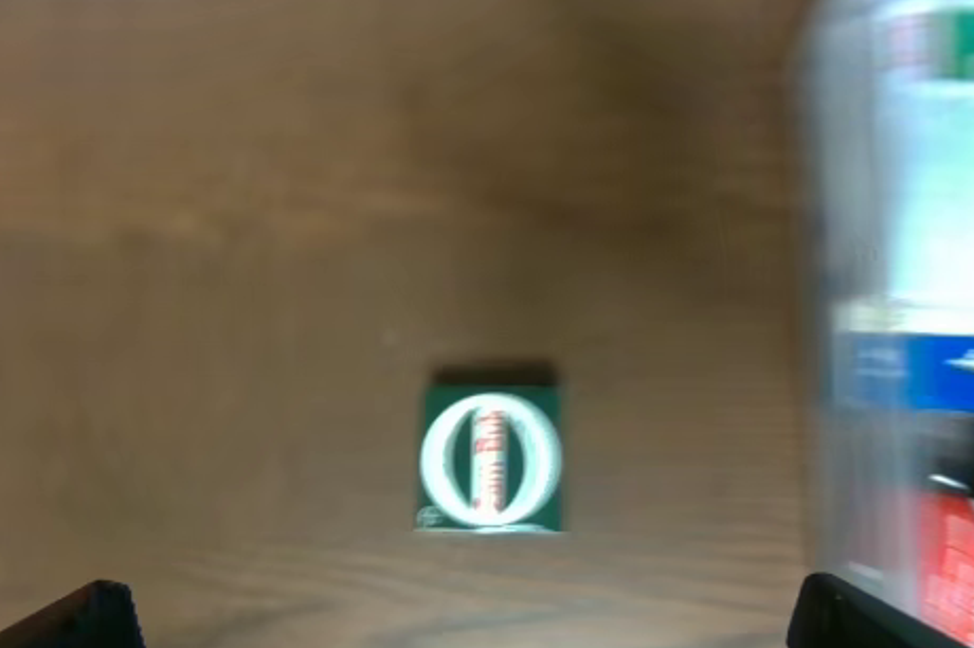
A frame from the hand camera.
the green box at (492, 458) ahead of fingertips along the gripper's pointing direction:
7 in
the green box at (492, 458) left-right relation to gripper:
right
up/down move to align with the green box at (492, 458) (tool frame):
down by 4 in
